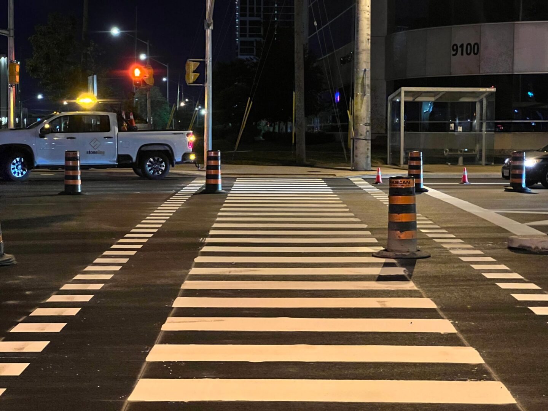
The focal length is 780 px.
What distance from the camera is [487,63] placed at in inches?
1647

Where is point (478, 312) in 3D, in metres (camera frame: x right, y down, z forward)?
(1.85, 0.97, 7.07)

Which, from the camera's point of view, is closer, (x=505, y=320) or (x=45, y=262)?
(x=505, y=320)

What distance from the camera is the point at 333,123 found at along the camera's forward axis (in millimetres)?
58000

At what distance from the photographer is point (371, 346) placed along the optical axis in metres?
6.00

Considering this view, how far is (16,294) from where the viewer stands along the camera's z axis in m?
7.82

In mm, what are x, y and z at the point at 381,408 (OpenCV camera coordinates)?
(645, 1218, 4672)

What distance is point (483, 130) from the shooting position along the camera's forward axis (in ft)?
105

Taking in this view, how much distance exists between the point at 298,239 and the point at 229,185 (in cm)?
995

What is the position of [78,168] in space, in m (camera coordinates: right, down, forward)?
(-4.74, -0.89, 18.94)

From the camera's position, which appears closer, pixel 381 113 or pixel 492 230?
pixel 492 230

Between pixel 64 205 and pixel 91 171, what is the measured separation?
12.2 m

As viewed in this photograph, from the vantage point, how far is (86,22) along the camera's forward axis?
137ft

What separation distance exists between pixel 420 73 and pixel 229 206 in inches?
1224

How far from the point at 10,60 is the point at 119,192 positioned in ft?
53.6

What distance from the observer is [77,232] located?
12289 millimetres

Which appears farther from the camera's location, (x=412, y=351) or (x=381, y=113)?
(x=381, y=113)

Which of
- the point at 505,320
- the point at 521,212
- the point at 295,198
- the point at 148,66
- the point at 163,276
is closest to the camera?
the point at 505,320

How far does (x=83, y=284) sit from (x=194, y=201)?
8890mm

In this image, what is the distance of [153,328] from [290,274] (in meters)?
2.64

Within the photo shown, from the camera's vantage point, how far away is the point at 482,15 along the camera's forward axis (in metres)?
42.0

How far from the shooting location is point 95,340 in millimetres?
6156

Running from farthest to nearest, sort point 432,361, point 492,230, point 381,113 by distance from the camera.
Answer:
point 381,113, point 492,230, point 432,361
